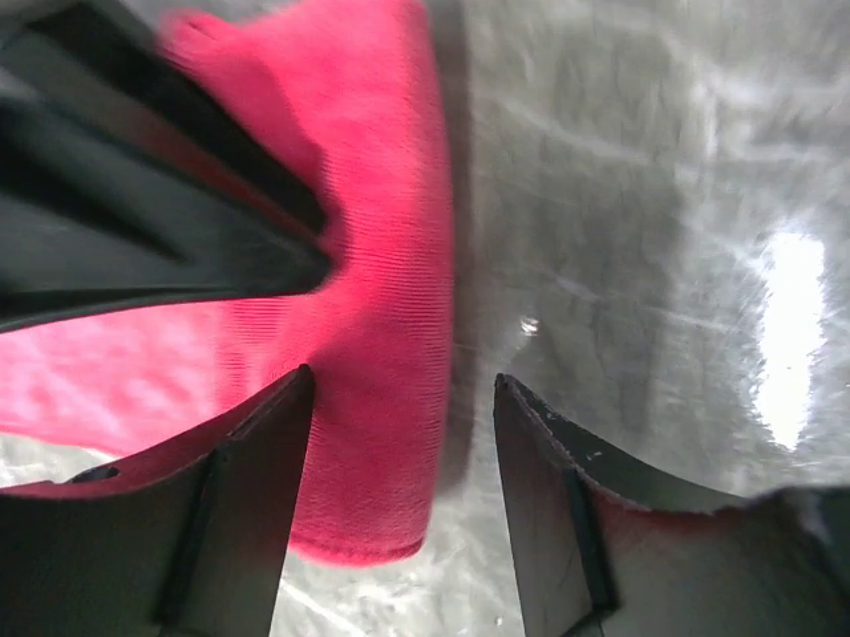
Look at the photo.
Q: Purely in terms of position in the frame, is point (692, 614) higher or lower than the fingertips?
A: In the frame, point (692, 614) appears lower than the fingertips.
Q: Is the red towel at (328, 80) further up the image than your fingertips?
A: Yes.
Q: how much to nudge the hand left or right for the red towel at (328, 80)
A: The left-right offset of the red towel with respect to the end effector is 0.7 in left.
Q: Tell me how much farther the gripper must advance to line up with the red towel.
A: Depth-wise, along the approach, the red towel lies in front of the fingers by 1.9 in.
